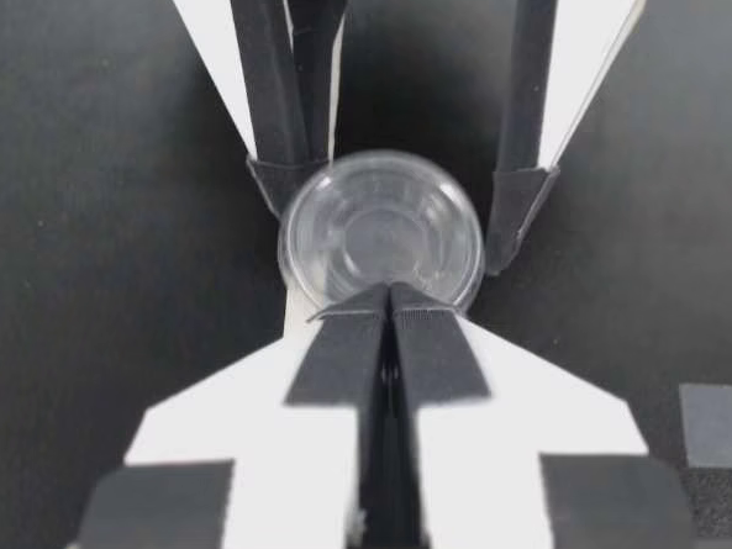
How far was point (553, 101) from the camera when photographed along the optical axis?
0.140 meters

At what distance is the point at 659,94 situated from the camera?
0.755ft

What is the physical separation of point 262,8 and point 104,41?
0.103 metres

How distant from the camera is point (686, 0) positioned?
0.245m

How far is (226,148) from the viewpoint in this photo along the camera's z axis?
0.216m

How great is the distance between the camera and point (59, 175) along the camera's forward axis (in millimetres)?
210

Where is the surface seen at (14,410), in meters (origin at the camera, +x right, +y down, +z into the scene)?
(-0.082, 0.032, 0.186)

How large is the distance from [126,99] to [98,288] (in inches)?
2.21

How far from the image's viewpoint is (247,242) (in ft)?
0.673

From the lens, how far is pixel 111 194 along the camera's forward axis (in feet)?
0.684

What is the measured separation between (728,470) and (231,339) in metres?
0.126

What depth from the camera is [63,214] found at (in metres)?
0.206

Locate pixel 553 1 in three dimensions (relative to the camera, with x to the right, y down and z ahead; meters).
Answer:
(0.031, -0.045, 0.127)

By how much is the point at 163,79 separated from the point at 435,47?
3.10 inches

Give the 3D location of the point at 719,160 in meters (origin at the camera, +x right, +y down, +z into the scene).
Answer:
(0.102, -0.033, 0.223)

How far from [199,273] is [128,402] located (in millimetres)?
36

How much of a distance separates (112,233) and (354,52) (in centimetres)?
8.6

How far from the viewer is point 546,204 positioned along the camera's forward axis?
214 mm
